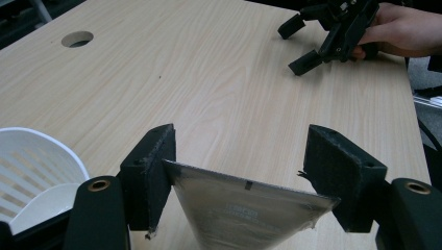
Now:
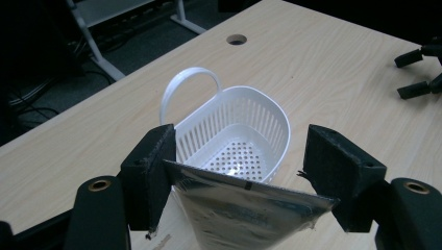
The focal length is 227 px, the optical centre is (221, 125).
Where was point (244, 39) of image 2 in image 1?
[90, 36]
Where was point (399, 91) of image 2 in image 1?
[291, 66]
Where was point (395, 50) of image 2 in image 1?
[277, 20]
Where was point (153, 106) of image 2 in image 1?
out of view
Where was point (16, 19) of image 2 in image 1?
out of view
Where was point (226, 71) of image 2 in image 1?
[60, 89]
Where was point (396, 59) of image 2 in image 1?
[280, 30]
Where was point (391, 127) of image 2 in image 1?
[293, 116]
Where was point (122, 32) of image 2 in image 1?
out of view
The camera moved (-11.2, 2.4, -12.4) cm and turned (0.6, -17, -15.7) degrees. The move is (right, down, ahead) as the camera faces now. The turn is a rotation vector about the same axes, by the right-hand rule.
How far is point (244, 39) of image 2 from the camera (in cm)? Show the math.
Same point in image 1: (90, 36)
Lens distortion: small
Corrected for the turn = (90, 36) rotated by (-0.6, 17, 15.7) degrees = (193, 27)
Parallax in x = 193 - 244 = -51 px
Pixels from centre = 193 - 221 = -28 px
Depth = (focal length × move right - pixels from centre × move ahead) / parallax = (227 × (-11.2) - (-28) × (-12.4)) / (-51) = (-2542.4 - 347.2) / (-51) = -2889.6 / (-51) = 56.7 cm
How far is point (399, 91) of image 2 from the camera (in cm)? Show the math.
Same point in image 1: (291, 66)
Lens distortion: small
Corrected for the turn = (291, 66) rotated by (-0.6, 17, 15.7) degrees = (390, 94)
Parallax in x = 390 - 399 = -9 px, too small to triangulate
Estimated depth ≈ 39.8 cm
